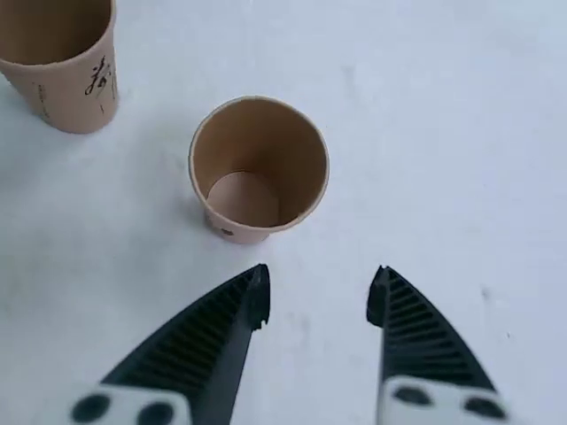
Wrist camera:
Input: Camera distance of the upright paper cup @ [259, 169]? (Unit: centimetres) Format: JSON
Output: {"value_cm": 27.7}
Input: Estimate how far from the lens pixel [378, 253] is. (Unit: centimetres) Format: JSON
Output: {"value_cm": 30.0}
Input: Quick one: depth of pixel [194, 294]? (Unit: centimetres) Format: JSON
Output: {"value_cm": 26.5}
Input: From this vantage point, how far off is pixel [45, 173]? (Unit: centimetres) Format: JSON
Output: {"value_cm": 26.0}
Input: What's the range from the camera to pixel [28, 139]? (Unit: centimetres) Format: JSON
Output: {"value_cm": 26.3}
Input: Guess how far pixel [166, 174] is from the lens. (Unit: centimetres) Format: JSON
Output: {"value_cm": 27.8}
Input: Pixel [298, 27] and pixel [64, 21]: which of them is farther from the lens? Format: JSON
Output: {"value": "pixel [298, 27]"}
